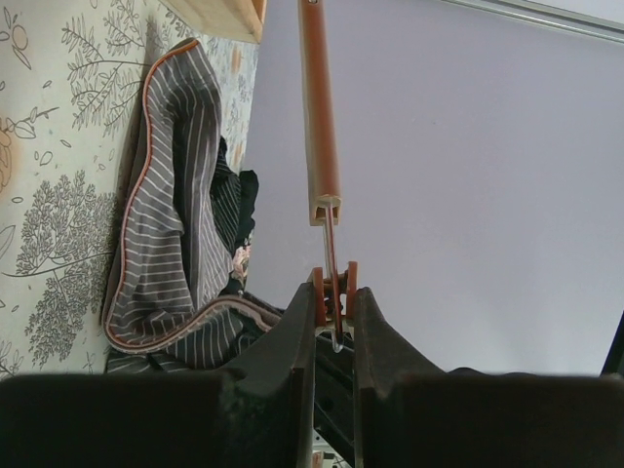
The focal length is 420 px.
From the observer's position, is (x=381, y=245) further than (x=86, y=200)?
Yes

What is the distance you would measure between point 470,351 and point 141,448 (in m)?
1.06

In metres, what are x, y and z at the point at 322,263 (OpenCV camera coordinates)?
(0.024, 0.065, 0.917)

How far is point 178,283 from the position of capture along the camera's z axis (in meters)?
0.30

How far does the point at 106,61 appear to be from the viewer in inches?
8.31

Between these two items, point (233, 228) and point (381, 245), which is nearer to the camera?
point (233, 228)

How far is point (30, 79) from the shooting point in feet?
0.51

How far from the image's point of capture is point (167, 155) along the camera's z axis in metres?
0.28

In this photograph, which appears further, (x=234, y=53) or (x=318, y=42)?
(x=234, y=53)

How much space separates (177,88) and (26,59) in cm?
13.7

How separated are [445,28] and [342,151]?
0.33m

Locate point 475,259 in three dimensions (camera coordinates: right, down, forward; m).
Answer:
(0.375, 0.059, 0.936)

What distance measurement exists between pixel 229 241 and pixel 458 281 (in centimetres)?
62.4

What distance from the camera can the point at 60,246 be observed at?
0.19 metres

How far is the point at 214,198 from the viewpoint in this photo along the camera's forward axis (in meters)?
0.47

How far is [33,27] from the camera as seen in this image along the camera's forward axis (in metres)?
0.15

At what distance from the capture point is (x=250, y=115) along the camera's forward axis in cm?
80.8

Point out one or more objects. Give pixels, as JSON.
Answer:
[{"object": "hanger", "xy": [318, 108]}]
